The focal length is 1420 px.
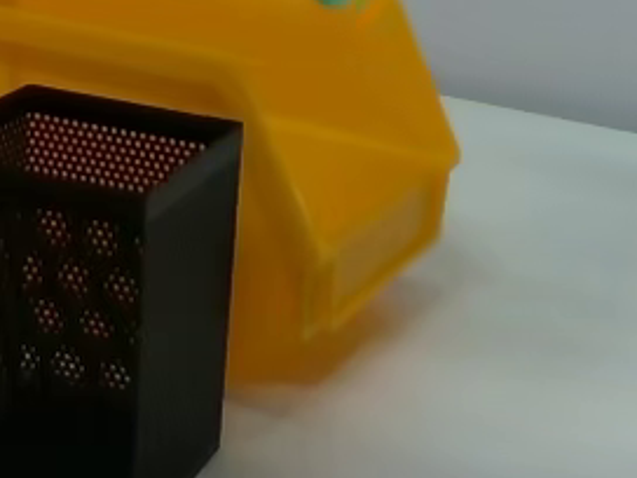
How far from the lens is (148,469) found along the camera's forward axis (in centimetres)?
40.0

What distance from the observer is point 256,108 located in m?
0.448

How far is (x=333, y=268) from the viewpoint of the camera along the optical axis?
47.0 cm

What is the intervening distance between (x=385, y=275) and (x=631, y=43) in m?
0.409

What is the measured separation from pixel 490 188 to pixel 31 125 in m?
0.346

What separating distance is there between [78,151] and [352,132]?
170 millimetres

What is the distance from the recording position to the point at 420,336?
0.558 m

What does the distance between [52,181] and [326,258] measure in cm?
12.4

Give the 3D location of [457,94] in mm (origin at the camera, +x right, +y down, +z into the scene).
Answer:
(90, -94, 921)

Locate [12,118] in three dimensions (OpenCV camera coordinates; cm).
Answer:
(-9.2, -3.6, 43.0)

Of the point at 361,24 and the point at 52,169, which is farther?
the point at 361,24

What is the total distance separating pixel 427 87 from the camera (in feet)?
1.863

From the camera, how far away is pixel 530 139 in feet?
2.701

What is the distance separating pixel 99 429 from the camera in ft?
1.267

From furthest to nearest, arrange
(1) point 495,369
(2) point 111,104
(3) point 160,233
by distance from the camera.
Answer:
1. (1) point 495,369
2. (2) point 111,104
3. (3) point 160,233

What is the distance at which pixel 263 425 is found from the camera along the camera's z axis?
0.480 m

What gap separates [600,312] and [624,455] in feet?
0.400

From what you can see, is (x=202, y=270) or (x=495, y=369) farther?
(x=495, y=369)

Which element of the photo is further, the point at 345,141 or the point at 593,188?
the point at 593,188

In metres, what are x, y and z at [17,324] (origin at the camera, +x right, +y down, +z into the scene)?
(-0.080, 0.023, 0.383)

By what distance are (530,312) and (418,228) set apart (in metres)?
0.067

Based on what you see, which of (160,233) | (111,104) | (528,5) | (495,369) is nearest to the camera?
(160,233)

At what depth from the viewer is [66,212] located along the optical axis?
365 millimetres
